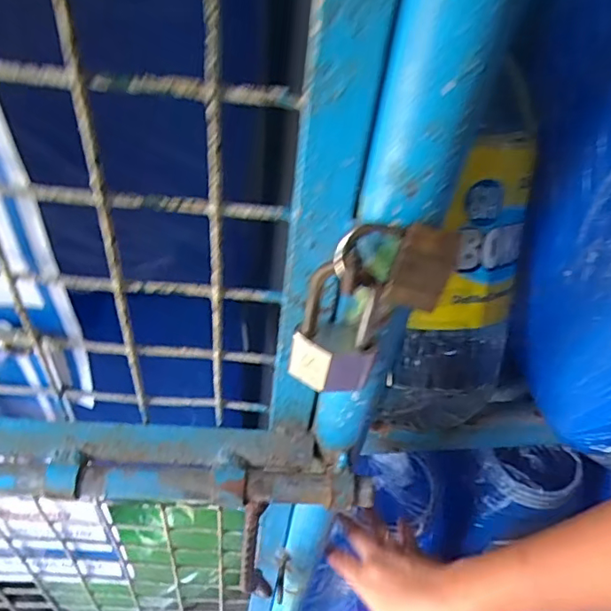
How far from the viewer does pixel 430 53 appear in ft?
0.599

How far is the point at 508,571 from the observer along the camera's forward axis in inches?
16.62

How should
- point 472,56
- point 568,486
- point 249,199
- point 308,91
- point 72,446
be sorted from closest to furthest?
point 472,56 → point 308,91 → point 249,199 → point 72,446 → point 568,486

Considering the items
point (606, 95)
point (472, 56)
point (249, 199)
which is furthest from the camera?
point (606, 95)

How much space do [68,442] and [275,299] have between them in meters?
0.185

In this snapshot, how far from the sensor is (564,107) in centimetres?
47.2

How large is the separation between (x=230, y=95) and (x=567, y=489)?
2.149 ft

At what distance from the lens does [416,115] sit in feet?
0.651

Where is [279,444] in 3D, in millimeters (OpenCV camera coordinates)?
(-18, 95, 372)

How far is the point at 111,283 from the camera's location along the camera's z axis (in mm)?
275

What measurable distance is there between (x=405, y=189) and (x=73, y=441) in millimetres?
276

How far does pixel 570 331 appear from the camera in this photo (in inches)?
19.24

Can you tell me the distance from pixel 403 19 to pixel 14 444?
343 millimetres

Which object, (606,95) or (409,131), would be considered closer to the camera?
(409,131)

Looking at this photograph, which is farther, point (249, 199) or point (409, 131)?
point (249, 199)

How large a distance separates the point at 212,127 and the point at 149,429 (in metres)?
0.228

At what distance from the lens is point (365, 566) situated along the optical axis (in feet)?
1.646

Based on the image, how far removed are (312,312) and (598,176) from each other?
311mm

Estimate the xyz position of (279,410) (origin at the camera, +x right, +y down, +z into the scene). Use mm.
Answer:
(-17, 68, 355)

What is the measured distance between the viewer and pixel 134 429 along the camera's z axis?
14.27 inches

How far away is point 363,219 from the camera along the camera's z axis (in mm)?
241

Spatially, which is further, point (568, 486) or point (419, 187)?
point (568, 486)

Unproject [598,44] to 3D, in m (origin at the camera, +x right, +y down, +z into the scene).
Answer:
(0.223, -0.199, 0.421)
